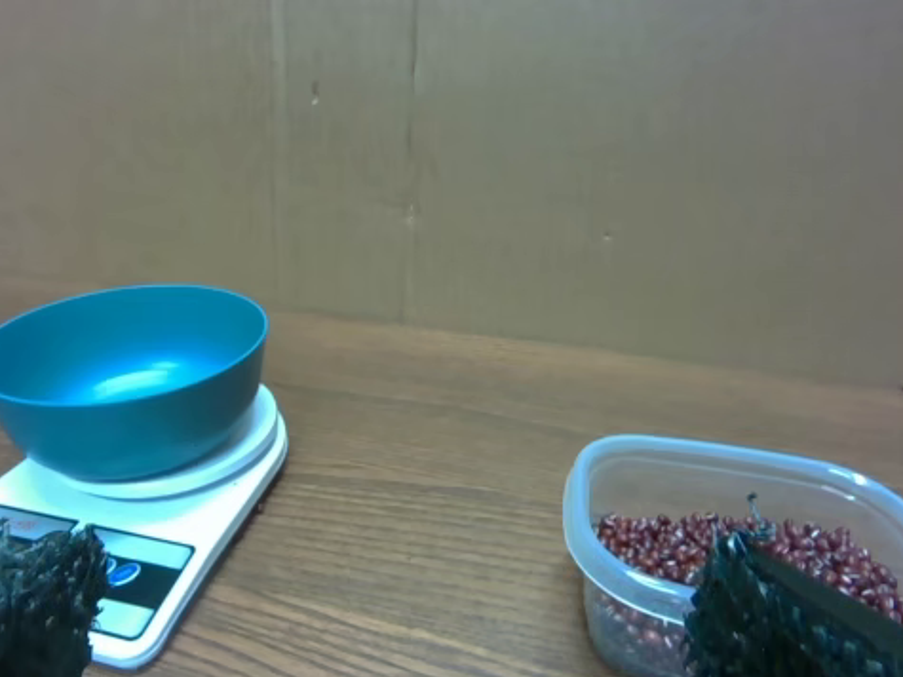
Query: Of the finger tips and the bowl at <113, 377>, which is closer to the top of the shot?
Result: the bowl at <113, 377>
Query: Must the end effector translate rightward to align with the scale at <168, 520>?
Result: no
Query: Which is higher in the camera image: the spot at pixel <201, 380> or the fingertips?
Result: the spot at pixel <201, 380>
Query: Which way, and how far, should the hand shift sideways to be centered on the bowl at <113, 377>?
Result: 209 millimeters to the left
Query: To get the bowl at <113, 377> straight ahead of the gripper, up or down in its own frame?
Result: down
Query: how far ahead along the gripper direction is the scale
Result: approx. 195 millimeters
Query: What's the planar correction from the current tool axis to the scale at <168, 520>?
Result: 132 millimeters to the left / 161 millimeters down
